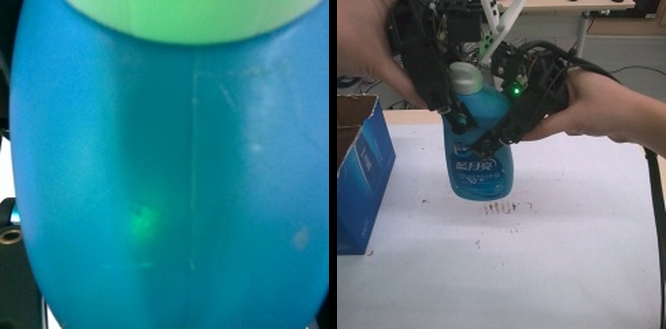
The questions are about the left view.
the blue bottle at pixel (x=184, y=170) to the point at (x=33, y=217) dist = 3 cm
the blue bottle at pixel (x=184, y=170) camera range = 5 cm
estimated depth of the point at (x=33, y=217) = 6 cm
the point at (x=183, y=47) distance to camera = 5 cm
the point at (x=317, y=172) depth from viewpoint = 6 cm
